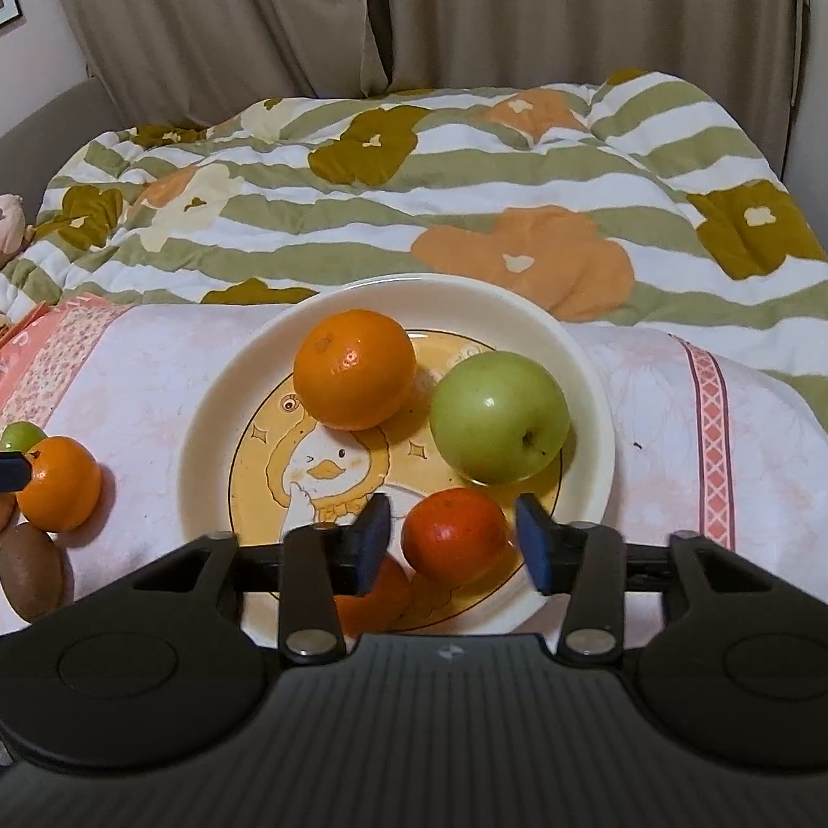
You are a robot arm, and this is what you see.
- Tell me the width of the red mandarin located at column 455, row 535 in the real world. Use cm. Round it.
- 4 centimetres
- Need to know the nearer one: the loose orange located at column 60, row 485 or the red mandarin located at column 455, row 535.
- The red mandarin
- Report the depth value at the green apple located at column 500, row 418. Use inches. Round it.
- 7 inches
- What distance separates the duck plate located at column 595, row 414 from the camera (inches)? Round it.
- 7 inches
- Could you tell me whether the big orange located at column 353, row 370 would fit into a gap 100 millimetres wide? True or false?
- True
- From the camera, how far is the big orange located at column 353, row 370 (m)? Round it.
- 0.20 metres
